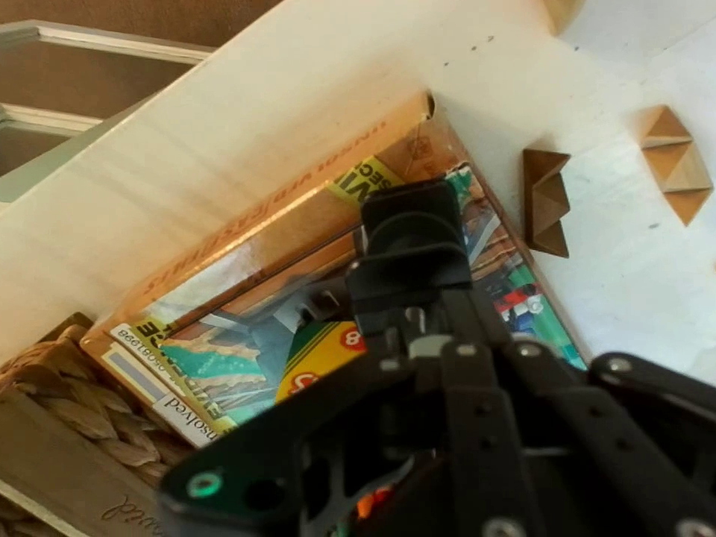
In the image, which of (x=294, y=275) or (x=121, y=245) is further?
(x=121, y=245)

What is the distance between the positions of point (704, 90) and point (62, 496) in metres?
0.407

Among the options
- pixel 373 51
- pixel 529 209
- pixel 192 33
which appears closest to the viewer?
pixel 373 51

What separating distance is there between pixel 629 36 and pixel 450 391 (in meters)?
0.253

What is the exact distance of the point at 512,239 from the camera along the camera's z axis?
10.74 inches

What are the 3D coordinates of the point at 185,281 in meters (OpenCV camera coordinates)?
(-0.096, 0.007, 0.305)

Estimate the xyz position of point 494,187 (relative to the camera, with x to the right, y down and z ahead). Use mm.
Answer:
(80, -47, 320)

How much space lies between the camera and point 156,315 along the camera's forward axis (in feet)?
1.043

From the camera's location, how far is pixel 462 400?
0.327ft

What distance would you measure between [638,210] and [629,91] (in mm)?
72

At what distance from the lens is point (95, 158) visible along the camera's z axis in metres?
0.328

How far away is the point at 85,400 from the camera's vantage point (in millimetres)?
339

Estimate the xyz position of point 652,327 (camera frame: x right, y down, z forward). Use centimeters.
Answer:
(19.6, 4.0, 36.3)

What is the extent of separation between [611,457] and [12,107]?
80.5 cm

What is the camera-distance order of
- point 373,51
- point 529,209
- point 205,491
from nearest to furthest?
point 205,491 < point 373,51 < point 529,209

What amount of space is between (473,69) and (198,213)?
0.599 feet

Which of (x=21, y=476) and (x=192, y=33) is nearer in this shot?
(x=21, y=476)

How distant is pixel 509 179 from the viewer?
0.317 meters

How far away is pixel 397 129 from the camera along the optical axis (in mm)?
260

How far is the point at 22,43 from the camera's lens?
1140 mm

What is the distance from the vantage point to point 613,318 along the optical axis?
0.361m

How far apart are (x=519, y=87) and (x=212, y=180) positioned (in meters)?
0.183

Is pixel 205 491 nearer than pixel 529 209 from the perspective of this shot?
Yes
